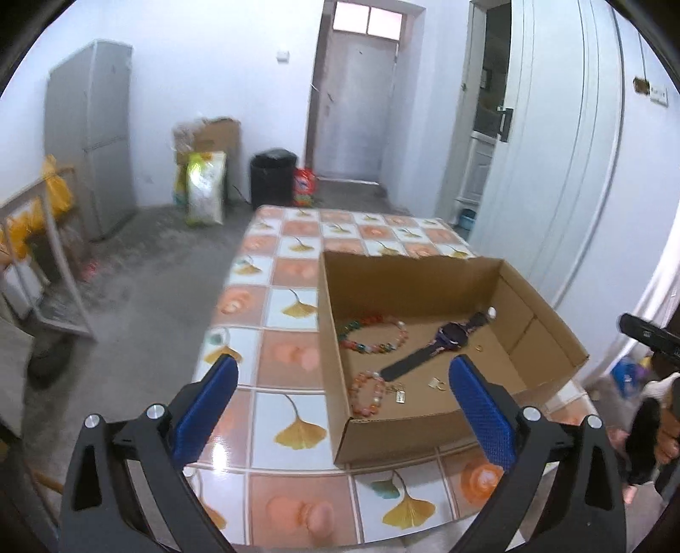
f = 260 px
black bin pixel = x=272, y=178
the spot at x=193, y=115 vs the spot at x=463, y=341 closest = the spot at x=463, y=341
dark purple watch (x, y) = x=451, y=336
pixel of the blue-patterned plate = no blue-patterned plate in view
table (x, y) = x=293, y=430
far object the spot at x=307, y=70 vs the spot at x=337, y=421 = the spot at x=307, y=70
